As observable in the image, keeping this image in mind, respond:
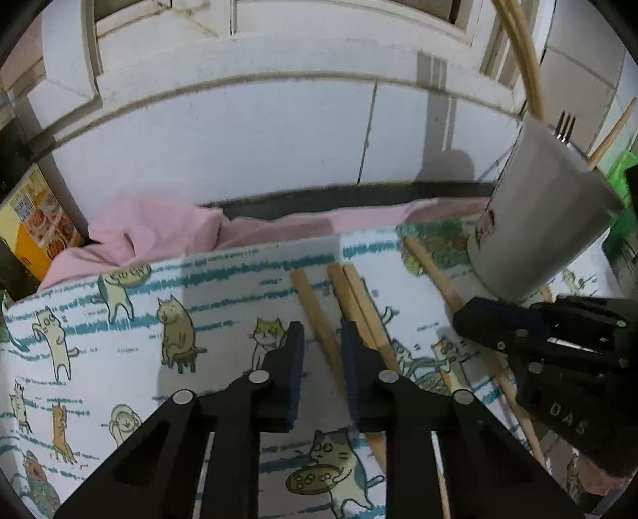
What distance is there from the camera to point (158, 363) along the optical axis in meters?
0.108

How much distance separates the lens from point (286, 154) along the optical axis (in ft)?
0.564

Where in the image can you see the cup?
[540,221]

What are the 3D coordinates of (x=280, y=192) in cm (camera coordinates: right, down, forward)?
(-3.1, -5.5, 19.7)

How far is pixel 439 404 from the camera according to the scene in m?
0.063

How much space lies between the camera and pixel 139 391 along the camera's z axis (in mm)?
96

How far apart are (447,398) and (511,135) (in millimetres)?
293

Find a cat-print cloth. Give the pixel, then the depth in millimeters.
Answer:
(117, 339), 107 millimeters

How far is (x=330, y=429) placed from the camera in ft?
0.330

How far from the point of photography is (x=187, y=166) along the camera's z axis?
0.497 ft

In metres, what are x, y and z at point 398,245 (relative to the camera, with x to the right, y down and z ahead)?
(0.054, -0.010, 0.165)

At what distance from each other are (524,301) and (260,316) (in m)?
0.199

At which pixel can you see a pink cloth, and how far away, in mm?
(158, 233), 135 mm

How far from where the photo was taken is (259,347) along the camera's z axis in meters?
0.122

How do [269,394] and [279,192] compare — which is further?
[279,192]

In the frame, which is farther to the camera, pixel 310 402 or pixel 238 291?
pixel 238 291

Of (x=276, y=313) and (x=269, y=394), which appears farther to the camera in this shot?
(x=276, y=313)

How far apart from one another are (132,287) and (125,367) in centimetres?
4.8

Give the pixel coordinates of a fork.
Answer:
[565,123]

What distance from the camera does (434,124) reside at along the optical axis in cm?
17.7

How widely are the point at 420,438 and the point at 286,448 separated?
0.074 metres
